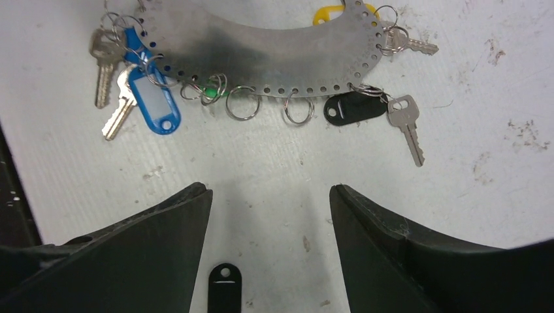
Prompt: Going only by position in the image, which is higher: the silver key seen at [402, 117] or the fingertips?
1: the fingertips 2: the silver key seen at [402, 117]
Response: 2

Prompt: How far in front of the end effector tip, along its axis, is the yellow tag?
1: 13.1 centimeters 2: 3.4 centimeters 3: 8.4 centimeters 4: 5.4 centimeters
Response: 1

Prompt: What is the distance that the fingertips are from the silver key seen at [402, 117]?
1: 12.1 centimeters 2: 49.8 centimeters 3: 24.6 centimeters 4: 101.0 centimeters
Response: 1

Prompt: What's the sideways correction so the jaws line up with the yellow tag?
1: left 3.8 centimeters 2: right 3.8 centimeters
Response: 2

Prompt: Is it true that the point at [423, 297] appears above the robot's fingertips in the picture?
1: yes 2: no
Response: 2

